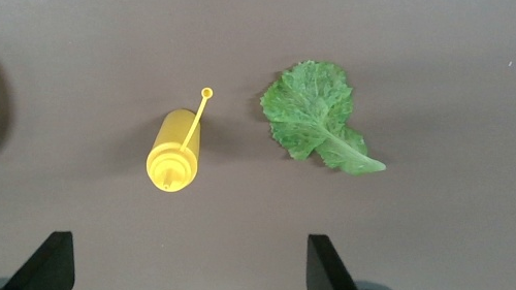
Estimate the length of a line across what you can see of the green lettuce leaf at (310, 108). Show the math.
Actual span ≈ 14.0 cm
Edge pixels: (293, 67), (336, 168)
Apparent span = √((336 - 293)² + (168 - 67)²) = 110 px
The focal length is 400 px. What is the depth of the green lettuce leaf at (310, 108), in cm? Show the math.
Distance from the camera = focal length · actual span / apparent span = 400 · 14.0 / 110 = 50.9 cm
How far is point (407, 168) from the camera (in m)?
0.531
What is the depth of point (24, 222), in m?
0.528
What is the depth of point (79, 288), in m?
0.551
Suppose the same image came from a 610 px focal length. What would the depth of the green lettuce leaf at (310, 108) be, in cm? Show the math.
Distance from the camera = focal length · actual span / apparent span = 610 · 14.0 / 110 = 77.6 cm
